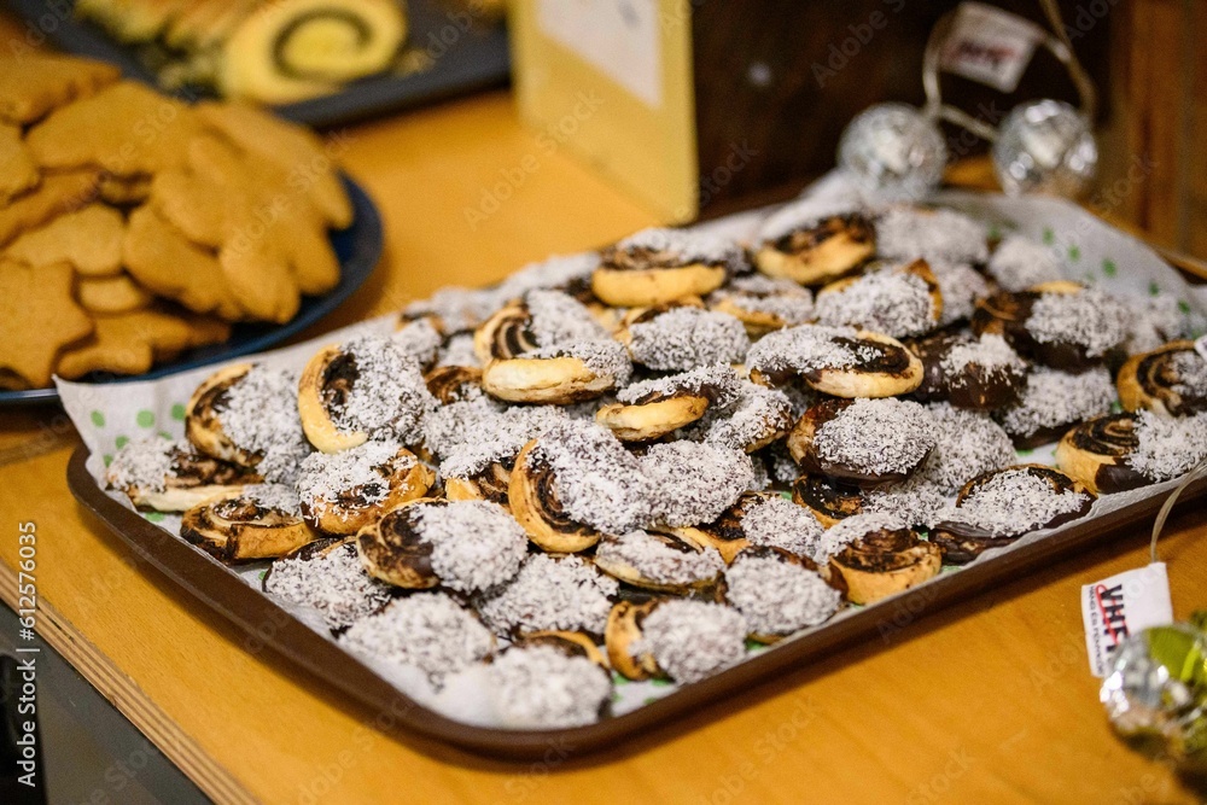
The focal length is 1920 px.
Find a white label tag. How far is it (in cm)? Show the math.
Location: (1123, 611)
Endpoints: (1085, 648), (1164, 563)
Apparent size = √((1164 - 1085)² + (648 - 563)²) = 116 px
Actual size ≈ 3.3 cm
Distance from the camera = focal length × actual size / apparent size = 1920 × 3.3 / 116 = 54.6 cm
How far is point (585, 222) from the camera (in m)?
0.81
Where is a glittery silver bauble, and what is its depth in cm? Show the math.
Location: (893, 151)
Endpoints: (843, 134), (943, 168)
Apparent size = √((943 - 843)² + (168 - 134)²) = 106 px
Actual size ≈ 4.0 cm
Distance from the camera = focal length × actual size / apparent size = 1920 × 4.0 / 106 = 72.5 cm
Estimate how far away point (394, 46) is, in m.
0.95
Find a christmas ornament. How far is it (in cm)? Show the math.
Location: (1045, 150)
Endpoints: (993, 150), (1097, 150)
Apparent size = 1097 - 993 = 104 px
Actual size ≈ 3.9 cm
Distance from the camera = focal length × actual size / apparent size = 1920 × 3.9 / 104 = 72.0 cm
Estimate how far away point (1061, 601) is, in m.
0.56
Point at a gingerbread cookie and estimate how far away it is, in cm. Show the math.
Location: (116, 132)
Endpoints: (25, 140), (199, 124)
Apparent size = √((199 - 25)² + (140 - 124)²) = 175 px
Actual size ≈ 6.3 cm
Distance from the camera = focal length × actual size / apparent size = 1920 × 6.3 / 175 = 69.1 cm
